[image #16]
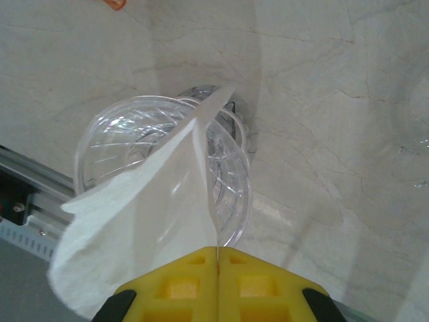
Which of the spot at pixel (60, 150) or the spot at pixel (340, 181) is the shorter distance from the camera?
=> Of the spot at pixel (340, 181) and the spot at pixel (60, 150), the one nearer the lens is the spot at pixel (340, 181).
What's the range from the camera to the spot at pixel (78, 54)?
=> From the look of it, the spot at pixel (78, 54) is 0.310 m from the camera.
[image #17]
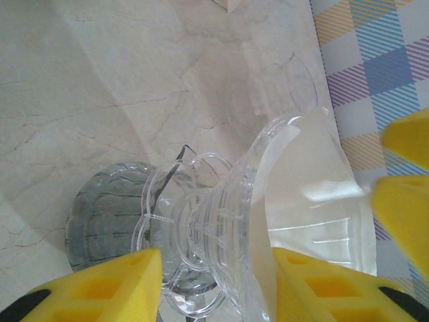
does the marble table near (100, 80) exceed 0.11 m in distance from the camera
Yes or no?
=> Yes.
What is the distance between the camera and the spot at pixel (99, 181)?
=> The depth of the spot at pixel (99, 181) is 0.211 m.
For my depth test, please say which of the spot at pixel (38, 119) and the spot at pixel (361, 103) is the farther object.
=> Of the spot at pixel (38, 119) and the spot at pixel (361, 103), the one sitting further away is the spot at pixel (361, 103).
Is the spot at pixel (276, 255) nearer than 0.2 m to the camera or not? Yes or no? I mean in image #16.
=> No.
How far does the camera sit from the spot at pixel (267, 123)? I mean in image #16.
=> The range from the camera to the spot at pixel (267, 123) is 0.294 m.
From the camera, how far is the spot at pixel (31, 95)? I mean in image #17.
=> Measured from the camera, the spot at pixel (31, 95) is 0.196 m away.
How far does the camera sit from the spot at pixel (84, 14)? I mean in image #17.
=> In camera coordinates, the spot at pixel (84, 14) has a depth of 0.237 m.
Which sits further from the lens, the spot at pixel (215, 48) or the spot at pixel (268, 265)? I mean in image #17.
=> Of the pair the spot at pixel (268, 265) and the spot at pixel (215, 48), the one farther out is the spot at pixel (215, 48).
